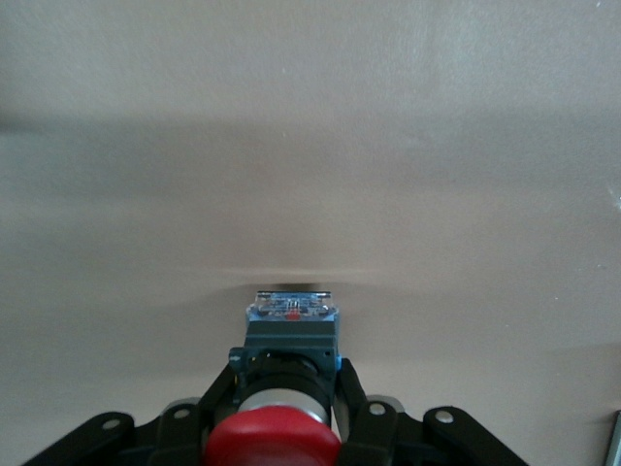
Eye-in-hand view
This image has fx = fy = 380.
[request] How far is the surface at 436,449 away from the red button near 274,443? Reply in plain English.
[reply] I'd say 4 cm.
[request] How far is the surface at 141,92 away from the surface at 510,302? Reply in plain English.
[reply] I'd say 19 cm.
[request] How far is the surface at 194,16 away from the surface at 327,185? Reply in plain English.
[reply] I'd say 8 cm.
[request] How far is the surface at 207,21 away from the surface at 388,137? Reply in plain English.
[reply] I'd say 8 cm.
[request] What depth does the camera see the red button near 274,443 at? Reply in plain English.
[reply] Somewhere near 9 cm.
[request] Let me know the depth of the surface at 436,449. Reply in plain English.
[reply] Maybe 10 cm.
